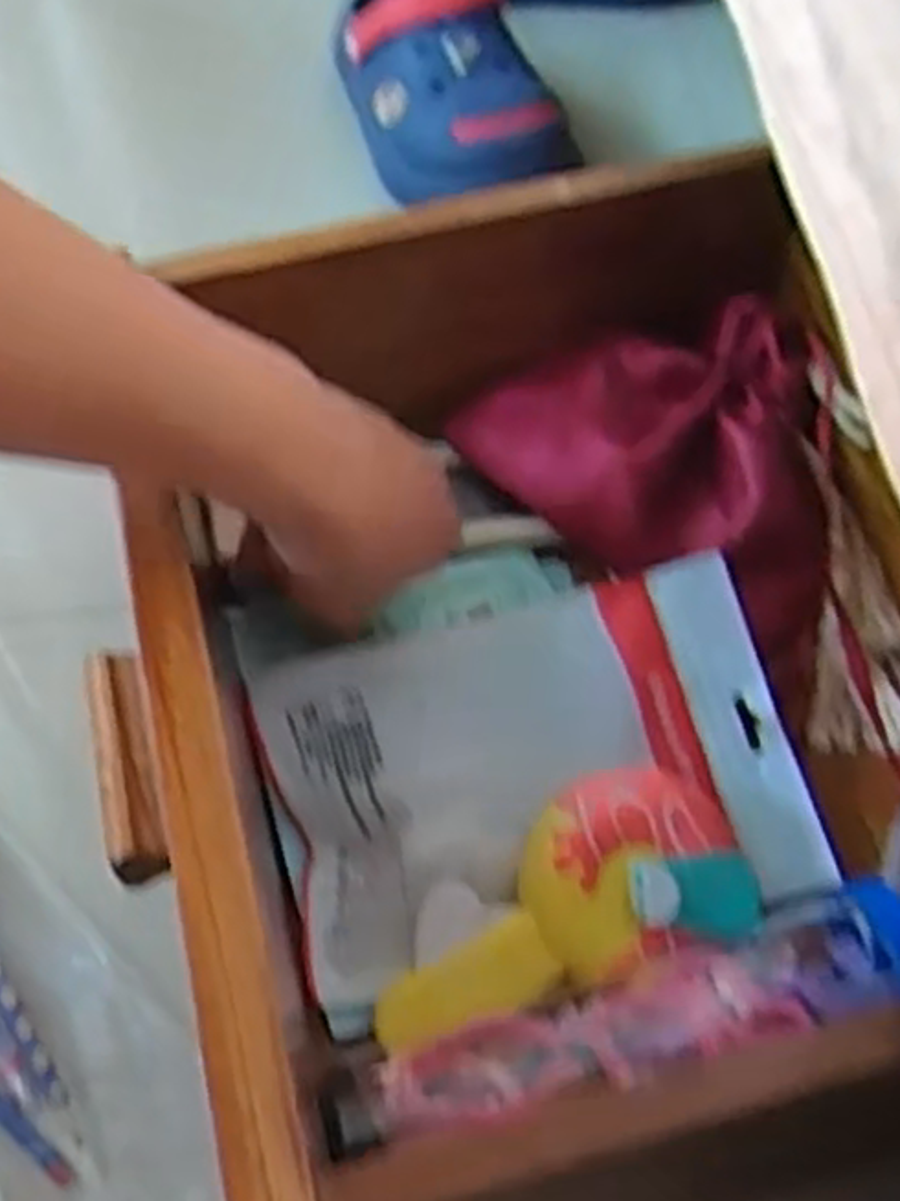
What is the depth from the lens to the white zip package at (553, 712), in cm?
44.0
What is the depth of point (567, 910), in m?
0.388
